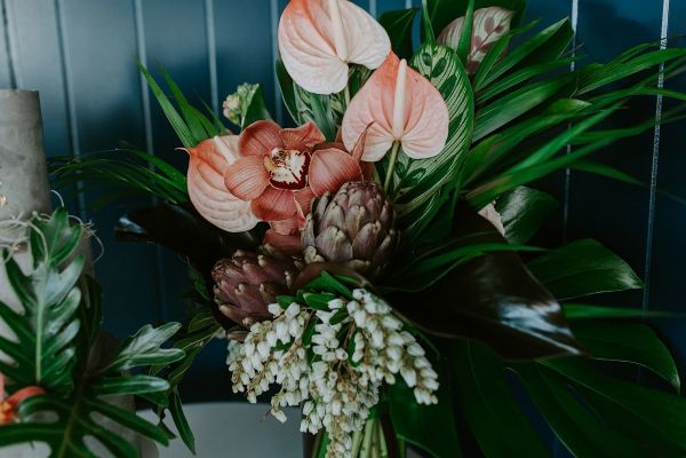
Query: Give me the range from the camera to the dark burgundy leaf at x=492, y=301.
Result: The camera is 698 mm from the dark burgundy leaf at x=492, y=301.
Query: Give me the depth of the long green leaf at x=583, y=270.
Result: About 878 mm.
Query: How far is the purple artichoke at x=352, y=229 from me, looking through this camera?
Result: Looks like 741 mm.
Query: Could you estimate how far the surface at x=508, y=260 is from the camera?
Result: About 701 mm.
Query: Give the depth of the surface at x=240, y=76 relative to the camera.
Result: It's roughly 1166 mm from the lens.
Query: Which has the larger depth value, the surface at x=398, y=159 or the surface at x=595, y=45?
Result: The farther one is the surface at x=595, y=45.
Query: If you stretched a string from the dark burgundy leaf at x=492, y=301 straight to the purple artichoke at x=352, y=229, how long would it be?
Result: approx 126 mm
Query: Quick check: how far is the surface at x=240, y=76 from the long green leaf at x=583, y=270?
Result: About 514 mm apart.
